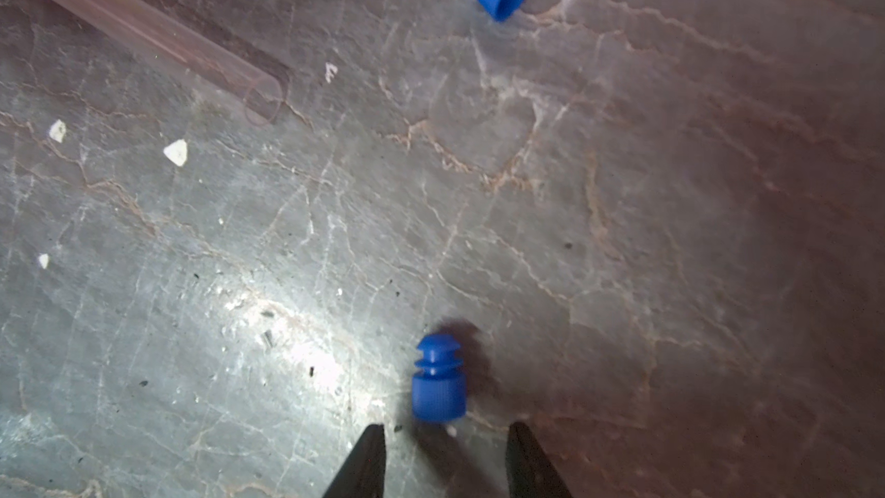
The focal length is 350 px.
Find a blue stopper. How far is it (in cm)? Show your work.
Pixel: (438, 389)
Opposite edges: (412, 378), (464, 378)
Size in the image = 464 - 412 = 52 px
Actual size: about 1.5 cm
Distance = focal length * actual size / size in the image = 350 * 1.5 / 52 = 10.1 cm
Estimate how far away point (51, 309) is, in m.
0.127
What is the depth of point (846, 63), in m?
0.097
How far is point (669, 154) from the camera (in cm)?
10.2
